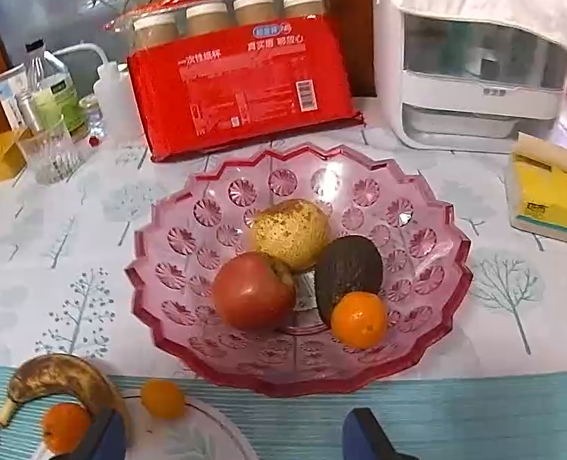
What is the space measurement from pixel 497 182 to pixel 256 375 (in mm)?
409

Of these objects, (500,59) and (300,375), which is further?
(500,59)

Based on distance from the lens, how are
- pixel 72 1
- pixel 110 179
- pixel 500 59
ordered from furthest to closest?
1. pixel 72 1
2. pixel 110 179
3. pixel 500 59

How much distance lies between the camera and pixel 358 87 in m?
0.669

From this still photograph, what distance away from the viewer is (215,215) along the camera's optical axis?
0.410 m

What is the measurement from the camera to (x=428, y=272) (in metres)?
0.333

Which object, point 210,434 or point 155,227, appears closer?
point 210,434

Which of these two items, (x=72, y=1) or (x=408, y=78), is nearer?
(x=408, y=78)

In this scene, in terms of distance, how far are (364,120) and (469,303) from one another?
34.2 centimetres

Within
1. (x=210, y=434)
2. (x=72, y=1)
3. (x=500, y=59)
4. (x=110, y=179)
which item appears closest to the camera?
(x=210, y=434)

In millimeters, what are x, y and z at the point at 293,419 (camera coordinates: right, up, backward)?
(9, -140, -291)

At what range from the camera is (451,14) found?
1.275 ft

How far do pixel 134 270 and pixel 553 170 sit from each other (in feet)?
1.438

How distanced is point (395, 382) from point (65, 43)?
75.3 cm

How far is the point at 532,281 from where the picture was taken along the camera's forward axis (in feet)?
1.224

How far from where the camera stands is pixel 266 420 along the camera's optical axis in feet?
0.956

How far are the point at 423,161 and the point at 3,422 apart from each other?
555mm

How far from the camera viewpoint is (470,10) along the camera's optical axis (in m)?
0.383

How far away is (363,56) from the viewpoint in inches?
24.97

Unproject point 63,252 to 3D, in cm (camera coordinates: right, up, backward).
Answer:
(-25.8, -1.9, -44.9)

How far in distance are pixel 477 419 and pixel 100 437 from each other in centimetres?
28.9

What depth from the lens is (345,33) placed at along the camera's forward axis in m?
0.613

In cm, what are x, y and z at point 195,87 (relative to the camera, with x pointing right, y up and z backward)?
(-10.7, 18.6, -51.3)
